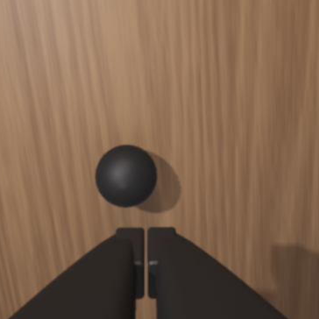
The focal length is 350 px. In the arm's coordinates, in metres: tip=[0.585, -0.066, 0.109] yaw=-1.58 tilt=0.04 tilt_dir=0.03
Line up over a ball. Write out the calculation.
Ball: pixel (126, 175)
Spot straight below the gripper: (145, 126)
Error right in the image ≈ -0.012 m
Error up in the image ≈ -0.019 m
Image right, in the arm's axes = (cos(yaw), sin(yaw)) = (cos(-1.58), sin(-1.58)) = (-0.009, -1.000)
Image up, in the arm's axes = (-sin(yaw), cos(yaw)) = (1.000, -0.009)
Move = error right × image right + error up × image up = -0.012 × (-0.009, -1.000) + (-0.019) × (1.000, -0.009) = (-0.019, 0.012) m
Goal = tip + move = (0.585, -0.066) + (-0.019, 0.012) = (0.566, -0.054) m
Distance to move = √((-0.019)² + 0.012²) = 0.022 m
Already lined up (within 0.02 m)? 0.022 ≥ 0.02, so no
